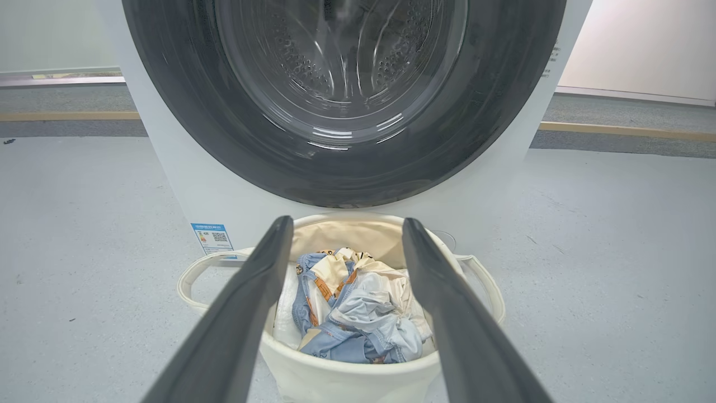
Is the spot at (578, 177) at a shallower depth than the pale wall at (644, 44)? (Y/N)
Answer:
Y.
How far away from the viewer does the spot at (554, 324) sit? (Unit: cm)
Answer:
56.0 centimeters.
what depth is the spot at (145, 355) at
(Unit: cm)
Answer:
50.1 centimeters.
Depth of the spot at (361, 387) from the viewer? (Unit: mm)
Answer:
319 millimeters.
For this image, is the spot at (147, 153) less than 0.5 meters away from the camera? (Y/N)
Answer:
N.
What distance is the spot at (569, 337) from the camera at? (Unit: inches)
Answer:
21.1 inches.
